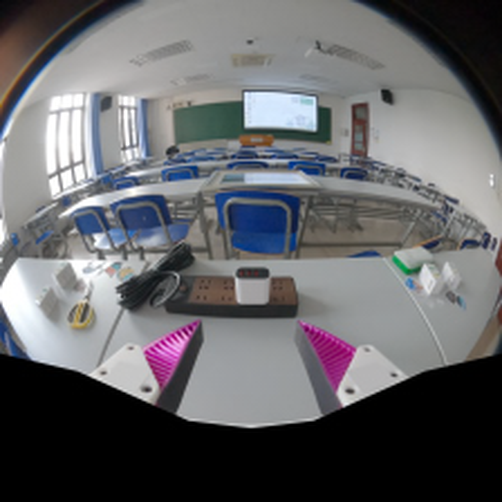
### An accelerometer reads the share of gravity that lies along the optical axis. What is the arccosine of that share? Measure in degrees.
57

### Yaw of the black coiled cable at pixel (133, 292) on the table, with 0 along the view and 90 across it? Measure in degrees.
28

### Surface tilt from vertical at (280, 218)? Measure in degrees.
10

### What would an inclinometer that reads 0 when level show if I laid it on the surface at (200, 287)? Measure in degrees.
1

